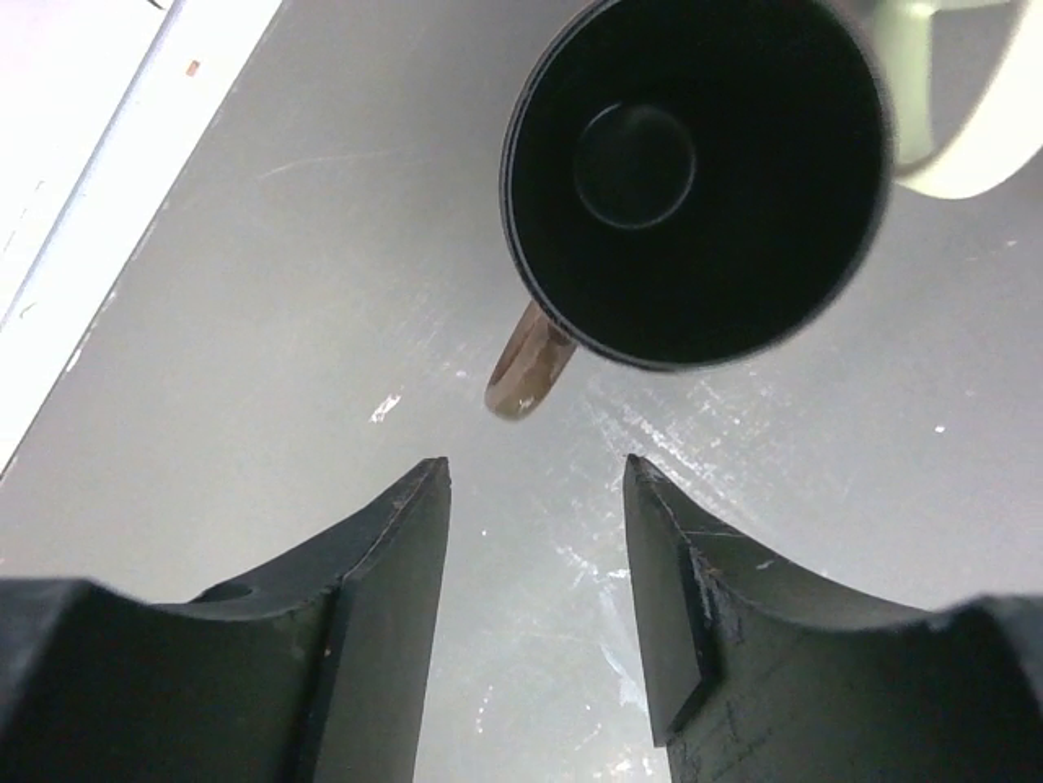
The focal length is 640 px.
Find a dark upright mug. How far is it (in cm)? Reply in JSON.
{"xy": [693, 172], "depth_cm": 18.0}
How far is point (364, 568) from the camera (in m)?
0.084
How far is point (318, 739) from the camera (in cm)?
6.9
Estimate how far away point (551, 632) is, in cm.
25.6
